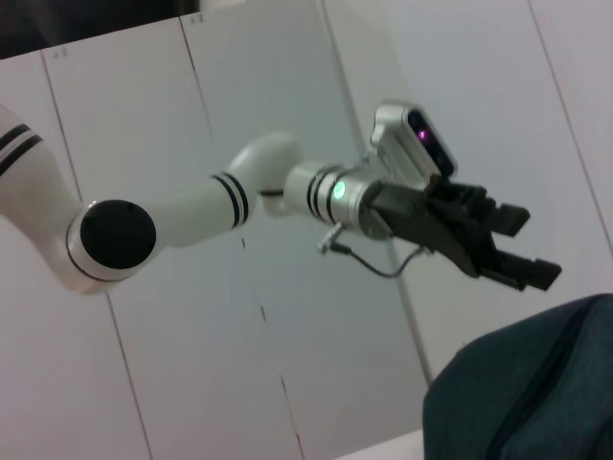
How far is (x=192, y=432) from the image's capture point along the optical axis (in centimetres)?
160.6

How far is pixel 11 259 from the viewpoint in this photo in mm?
1509

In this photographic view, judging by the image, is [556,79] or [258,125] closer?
[556,79]

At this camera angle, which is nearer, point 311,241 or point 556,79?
point 556,79

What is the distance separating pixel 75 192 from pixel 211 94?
0.433 m

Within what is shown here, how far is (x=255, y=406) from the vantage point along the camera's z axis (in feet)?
5.352

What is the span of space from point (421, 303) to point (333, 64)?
67.3 centimetres

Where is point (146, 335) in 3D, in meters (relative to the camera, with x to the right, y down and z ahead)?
(-0.452, 0.282, 1.575)

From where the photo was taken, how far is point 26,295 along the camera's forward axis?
1.519 m

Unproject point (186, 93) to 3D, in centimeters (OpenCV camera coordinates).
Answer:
(-33.2, -36.2, 152.5)

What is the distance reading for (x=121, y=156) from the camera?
151.8 cm

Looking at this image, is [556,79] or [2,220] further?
[2,220]

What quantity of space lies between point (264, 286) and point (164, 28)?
729 millimetres

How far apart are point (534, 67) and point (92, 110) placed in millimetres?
1162

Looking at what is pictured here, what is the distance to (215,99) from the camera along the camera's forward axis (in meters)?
1.533

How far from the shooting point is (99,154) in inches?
59.43

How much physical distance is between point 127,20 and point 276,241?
3.189 meters

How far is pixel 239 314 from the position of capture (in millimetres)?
1608

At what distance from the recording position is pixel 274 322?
1622mm

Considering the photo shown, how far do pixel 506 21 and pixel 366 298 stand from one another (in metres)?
1.028

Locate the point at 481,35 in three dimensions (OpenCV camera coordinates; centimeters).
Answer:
(22.5, -26.3, 78.4)
